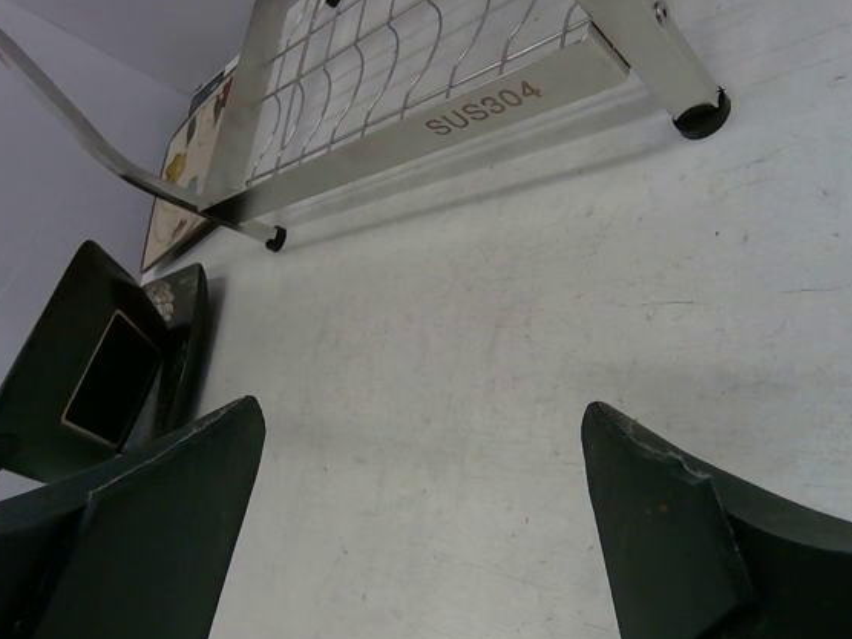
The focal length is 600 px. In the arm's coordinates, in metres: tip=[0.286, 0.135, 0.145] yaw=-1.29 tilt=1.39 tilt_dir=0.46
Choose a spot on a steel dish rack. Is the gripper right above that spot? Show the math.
Steel dish rack: at (370, 72)
Spot straight below the gripper: (664, 491)
Offset right in the image: about -0.192 m
Offset up in the image: about 0.366 m
Image right, in the arm's axes = (cos(yaw), sin(yaw)) = (cos(-1.29), sin(-1.29)) = (0.277, -0.961)
Image up, in the arm's axes = (-sin(yaw), cos(yaw)) = (0.961, 0.277)
Move = offset right * image right + offset up * image up = -0.192 * (0.277, -0.961) + 0.366 * (0.961, 0.277) = (0.299, 0.286) m
Target = tip + move = (0.286, 0.135) + (0.299, 0.286) = (0.585, 0.421) m
Distance to move = sqrt(0.299^2 + 0.286^2) = 0.414 m
Lined up (within 0.02 m)? 0.414 >= 0.02, so no
